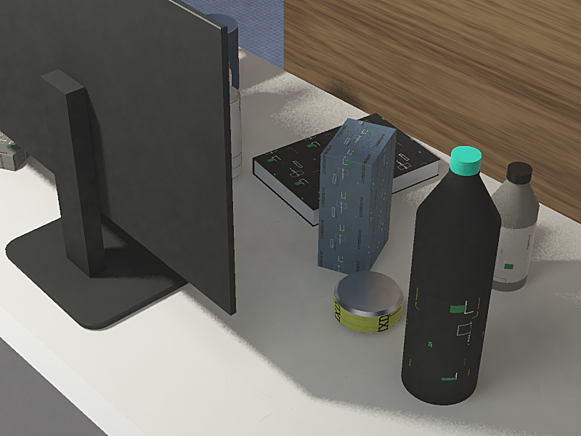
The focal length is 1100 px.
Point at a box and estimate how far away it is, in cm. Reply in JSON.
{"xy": [355, 196], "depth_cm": 135.0}
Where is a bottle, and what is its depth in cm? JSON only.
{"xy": [515, 227], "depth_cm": 134.1}
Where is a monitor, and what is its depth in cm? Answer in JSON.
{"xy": [122, 150], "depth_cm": 124.9}
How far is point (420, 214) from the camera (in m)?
1.132
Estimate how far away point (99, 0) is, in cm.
115.0
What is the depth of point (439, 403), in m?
1.243
